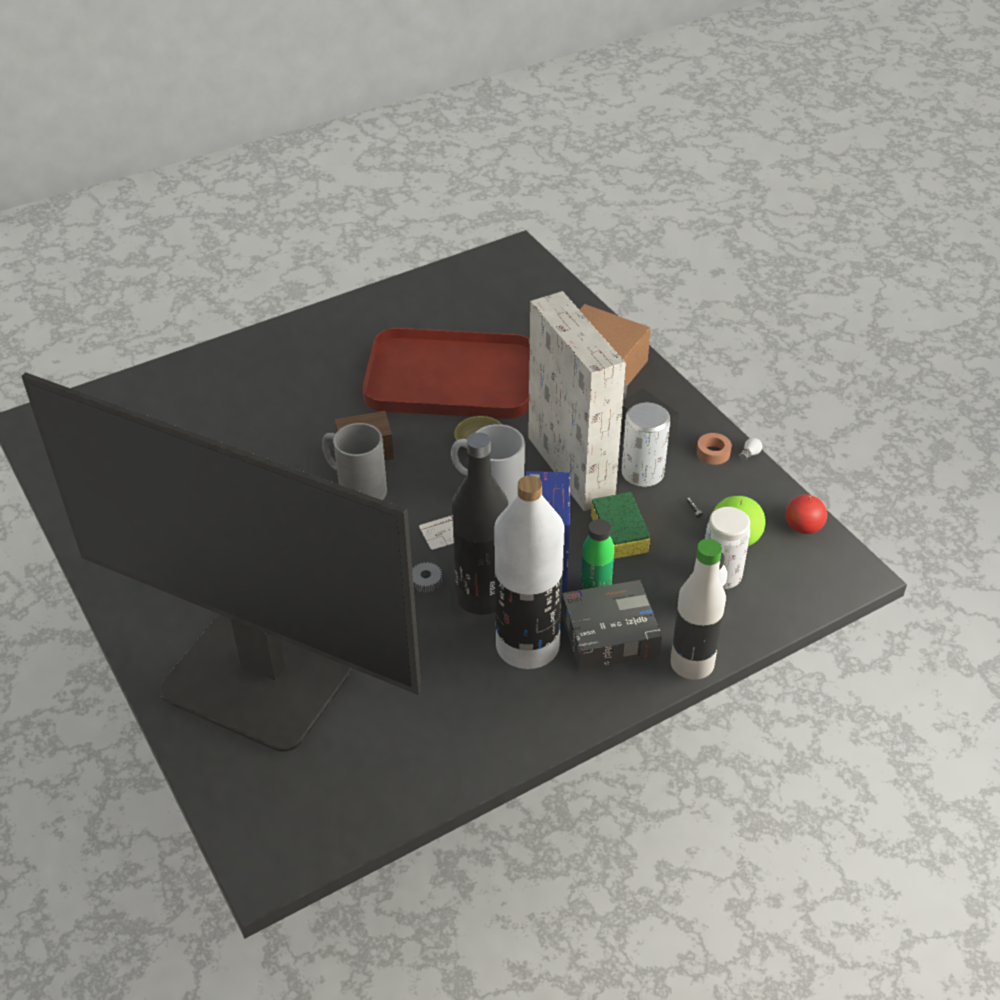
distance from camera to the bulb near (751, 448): 7.0 ft.
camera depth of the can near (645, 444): 6.7 ft.
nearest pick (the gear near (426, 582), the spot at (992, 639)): The gear near (426, 582).
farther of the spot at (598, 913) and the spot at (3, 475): The spot at (3, 475).
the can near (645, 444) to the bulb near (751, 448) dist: 0.7 ft.
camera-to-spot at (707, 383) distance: 10.8 ft.
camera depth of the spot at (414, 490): 6.9 ft.
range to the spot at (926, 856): 7.8 ft.
